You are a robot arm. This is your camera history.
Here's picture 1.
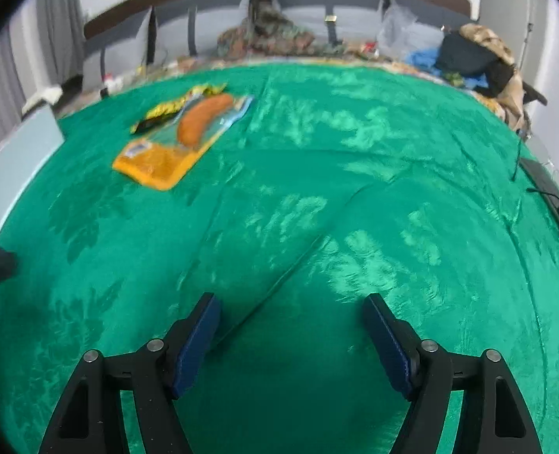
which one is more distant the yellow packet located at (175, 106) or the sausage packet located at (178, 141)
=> The yellow packet
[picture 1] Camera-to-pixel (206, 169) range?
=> 0.198 m
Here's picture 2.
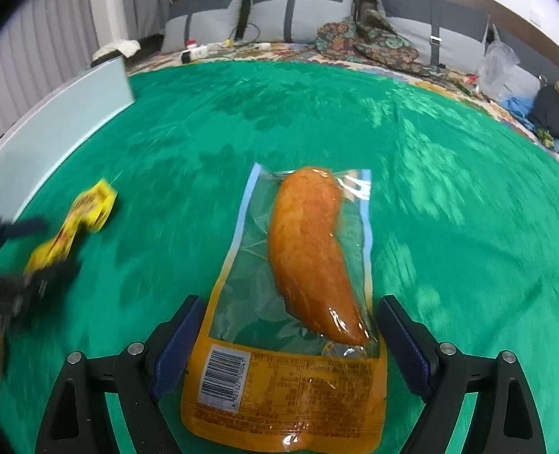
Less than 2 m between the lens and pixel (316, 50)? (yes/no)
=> Yes
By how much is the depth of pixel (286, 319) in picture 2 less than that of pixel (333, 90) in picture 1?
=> 0.194 m
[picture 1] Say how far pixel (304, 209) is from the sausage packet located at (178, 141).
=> 0.153 m
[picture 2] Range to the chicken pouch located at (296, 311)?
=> 0.111 m
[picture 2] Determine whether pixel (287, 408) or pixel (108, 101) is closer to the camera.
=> Pixel (287, 408)
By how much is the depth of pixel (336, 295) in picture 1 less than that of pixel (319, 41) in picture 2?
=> 0.621 m
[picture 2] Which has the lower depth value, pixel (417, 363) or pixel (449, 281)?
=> Pixel (417, 363)
